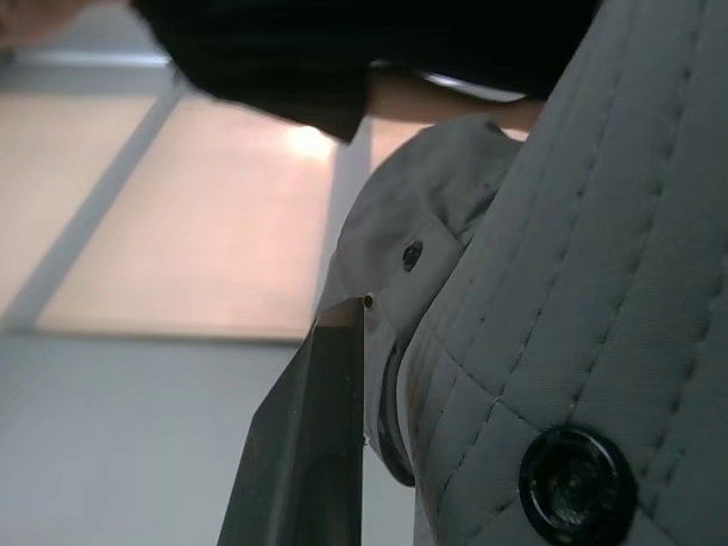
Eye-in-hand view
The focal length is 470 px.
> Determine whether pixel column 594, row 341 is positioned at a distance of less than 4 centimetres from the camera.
no
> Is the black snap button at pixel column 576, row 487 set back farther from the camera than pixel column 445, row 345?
no
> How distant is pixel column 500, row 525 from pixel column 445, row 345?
approximately 2.9 centimetres
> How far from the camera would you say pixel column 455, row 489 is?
approximately 7.0 centimetres
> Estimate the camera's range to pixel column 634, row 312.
approximately 6.0 centimetres
